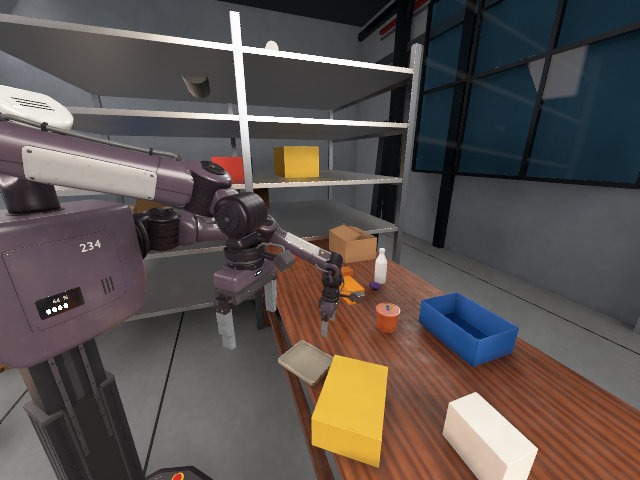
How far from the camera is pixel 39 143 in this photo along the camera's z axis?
29.9cm

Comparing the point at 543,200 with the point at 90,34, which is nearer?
the point at 90,34

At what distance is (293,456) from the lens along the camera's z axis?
139.9cm

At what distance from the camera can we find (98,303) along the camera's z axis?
0.546 metres

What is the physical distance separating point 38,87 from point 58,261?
22.520 feet

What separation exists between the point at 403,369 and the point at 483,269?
3441 mm

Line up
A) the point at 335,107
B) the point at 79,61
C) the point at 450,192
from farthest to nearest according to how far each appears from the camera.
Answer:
1. the point at 450,192
2. the point at 335,107
3. the point at 79,61

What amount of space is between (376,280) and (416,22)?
17.508ft

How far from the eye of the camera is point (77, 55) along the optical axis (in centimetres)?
181.3

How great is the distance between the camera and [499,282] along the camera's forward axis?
333.1cm

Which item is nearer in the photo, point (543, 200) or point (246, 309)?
point (246, 309)

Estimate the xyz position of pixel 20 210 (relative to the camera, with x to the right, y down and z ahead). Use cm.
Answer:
(-54.7, -5.4, 47.0)

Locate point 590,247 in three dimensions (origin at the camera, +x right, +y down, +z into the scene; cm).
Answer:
(285.2, 7.9, 271.3)

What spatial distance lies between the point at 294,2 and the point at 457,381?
22.870 ft

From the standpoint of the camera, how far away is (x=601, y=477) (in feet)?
2.073

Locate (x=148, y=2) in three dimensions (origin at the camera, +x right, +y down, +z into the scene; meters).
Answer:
(-3.236, -4.482, 4.856)

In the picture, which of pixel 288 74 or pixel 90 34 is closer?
pixel 90 34

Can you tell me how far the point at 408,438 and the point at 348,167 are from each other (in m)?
6.993

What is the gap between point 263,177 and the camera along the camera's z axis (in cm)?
264.0

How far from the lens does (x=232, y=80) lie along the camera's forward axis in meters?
2.409

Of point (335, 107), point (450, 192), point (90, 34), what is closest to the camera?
point (90, 34)

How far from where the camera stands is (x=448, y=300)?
124.7cm

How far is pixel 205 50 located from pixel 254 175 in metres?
1.312
